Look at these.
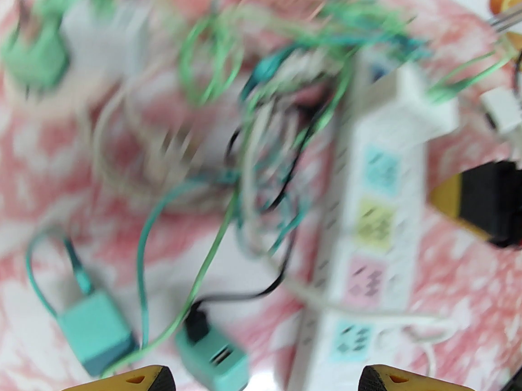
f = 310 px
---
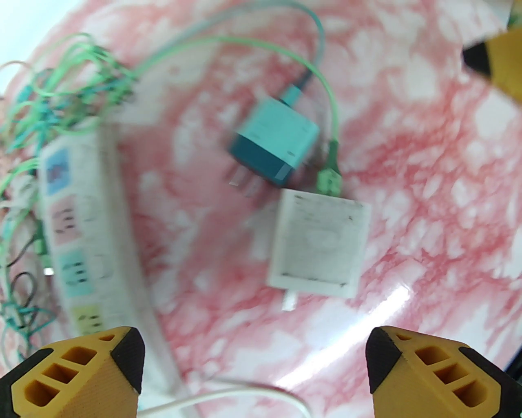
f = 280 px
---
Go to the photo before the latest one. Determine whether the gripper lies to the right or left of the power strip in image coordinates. Left
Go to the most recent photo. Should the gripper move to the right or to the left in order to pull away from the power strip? Right
